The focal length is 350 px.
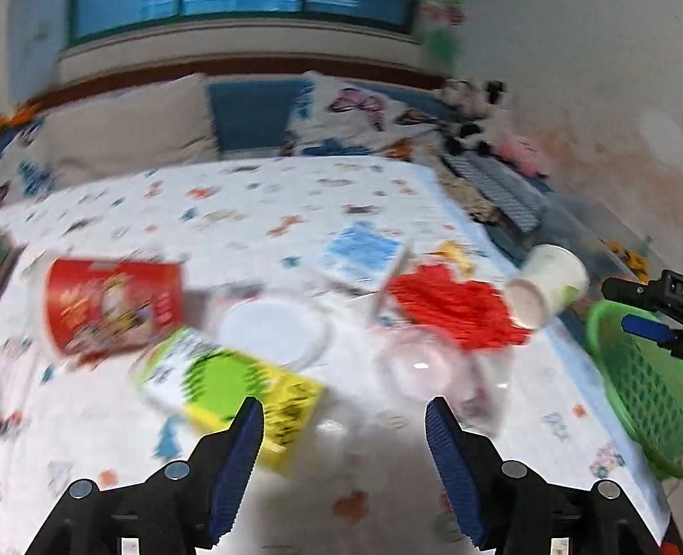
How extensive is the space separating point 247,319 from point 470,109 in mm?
1361

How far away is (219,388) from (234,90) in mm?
1200

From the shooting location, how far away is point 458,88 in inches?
49.22

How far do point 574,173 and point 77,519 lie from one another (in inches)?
54.20

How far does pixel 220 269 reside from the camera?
319 millimetres

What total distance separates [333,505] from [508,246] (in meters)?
1.074

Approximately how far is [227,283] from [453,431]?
26.0cm

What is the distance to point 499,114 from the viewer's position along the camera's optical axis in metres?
1.148

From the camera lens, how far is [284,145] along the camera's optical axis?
1.186 m

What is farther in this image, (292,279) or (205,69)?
(205,69)

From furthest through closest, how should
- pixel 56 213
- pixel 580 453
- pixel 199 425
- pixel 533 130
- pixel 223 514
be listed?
pixel 533 130, pixel 56 213, pixel 580 453, pixel 199 425, pixel 223 514

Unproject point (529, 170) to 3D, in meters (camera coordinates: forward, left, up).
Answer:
(1.097, -0.683, 0.411)

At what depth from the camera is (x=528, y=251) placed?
3.295 feet

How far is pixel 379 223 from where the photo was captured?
0.424m

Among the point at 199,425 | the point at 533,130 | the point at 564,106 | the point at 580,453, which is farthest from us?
the point at 533,130

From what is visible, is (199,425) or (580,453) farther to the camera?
(580,453)

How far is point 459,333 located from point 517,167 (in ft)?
3.778

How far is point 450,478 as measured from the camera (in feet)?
0.258

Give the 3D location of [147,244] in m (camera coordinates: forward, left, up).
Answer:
(0.339, 0.213, 0.042)

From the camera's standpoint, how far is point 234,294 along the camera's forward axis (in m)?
0.295

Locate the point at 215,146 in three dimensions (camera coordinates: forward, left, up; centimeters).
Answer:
(108.0, 42.8, 46.2)

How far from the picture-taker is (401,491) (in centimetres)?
18.0

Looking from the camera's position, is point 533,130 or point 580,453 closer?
point 580,453
